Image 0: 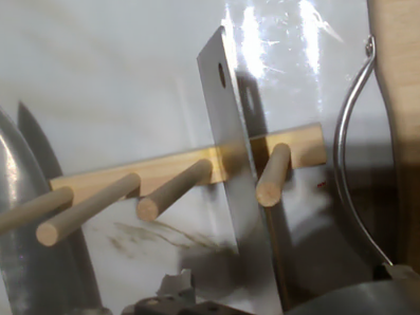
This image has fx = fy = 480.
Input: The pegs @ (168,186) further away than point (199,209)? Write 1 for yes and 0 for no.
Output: 0
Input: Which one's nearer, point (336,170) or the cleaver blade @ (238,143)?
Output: The cleaver blade @ (238,143) is closer to the camera.
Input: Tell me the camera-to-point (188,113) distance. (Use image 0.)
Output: Roughly 10.8 in from the viewpoint.
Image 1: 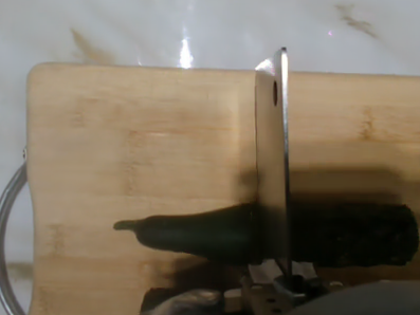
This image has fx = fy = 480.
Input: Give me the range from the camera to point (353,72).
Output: 12.0 in.
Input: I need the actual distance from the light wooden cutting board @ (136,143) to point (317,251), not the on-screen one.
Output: About 4.8 in, straight-line.
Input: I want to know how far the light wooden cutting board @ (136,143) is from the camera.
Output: Around 11.3 in.
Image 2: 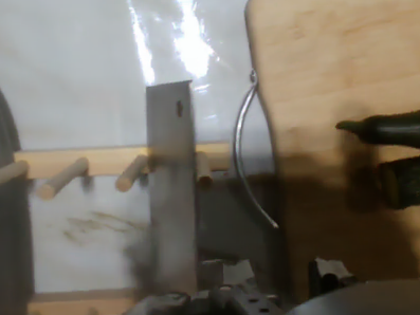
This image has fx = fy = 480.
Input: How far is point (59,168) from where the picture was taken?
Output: Approximately 13.5 in.
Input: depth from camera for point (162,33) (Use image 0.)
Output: Close to 10.7 in.
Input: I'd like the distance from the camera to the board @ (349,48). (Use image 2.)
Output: The board @ (349,48) sits about 13.4 in away.
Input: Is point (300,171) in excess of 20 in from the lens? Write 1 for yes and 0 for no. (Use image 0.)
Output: 0
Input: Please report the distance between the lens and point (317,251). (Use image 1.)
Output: 9.9 in.
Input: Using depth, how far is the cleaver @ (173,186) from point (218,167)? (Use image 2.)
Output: That's roughly 2.0 in.
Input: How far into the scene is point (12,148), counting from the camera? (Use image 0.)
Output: Somewhere near 10.1 in.
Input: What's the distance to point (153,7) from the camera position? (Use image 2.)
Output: 13.8 in, roughly.
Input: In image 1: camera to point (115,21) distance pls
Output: Close to 12.0 in.
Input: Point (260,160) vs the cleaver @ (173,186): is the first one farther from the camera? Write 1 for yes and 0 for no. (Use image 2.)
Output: 1
